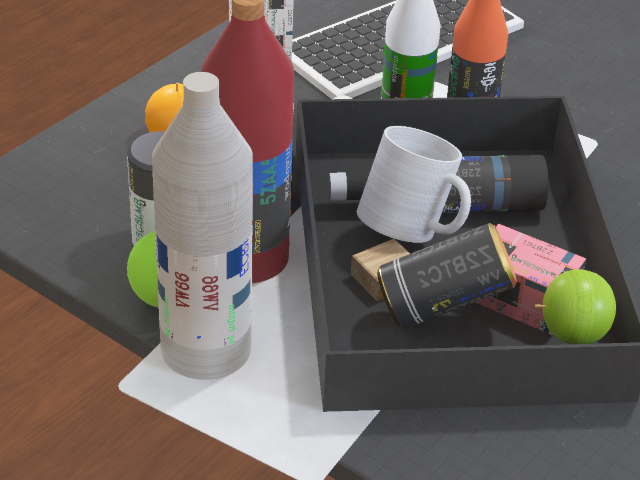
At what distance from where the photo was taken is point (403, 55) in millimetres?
1664

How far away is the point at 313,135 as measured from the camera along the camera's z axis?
168.8 centimetres

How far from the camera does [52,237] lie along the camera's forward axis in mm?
1584

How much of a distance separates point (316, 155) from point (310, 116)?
0.053 meters

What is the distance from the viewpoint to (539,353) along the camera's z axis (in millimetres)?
1376

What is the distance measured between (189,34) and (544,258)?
7.318 feet

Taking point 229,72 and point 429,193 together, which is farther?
point 429,193

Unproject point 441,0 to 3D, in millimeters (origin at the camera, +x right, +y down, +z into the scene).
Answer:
(157, -310, 1945)

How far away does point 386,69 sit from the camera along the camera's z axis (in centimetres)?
169.4

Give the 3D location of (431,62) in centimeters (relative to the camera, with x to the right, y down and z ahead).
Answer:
(12.5, -19.8, 167.9)

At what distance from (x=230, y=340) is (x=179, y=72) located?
0.522 metres

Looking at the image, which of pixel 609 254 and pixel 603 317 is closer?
pixel 603 317

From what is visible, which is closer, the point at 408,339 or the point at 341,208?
the point at 408,339

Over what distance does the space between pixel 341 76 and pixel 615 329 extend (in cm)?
50.7

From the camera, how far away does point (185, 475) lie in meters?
2.544

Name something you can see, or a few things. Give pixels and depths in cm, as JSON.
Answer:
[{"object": "mug", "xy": [412, 186], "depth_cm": 150.3}]

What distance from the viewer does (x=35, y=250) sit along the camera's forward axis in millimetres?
1567

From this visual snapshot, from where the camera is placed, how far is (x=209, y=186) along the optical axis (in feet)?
4.204
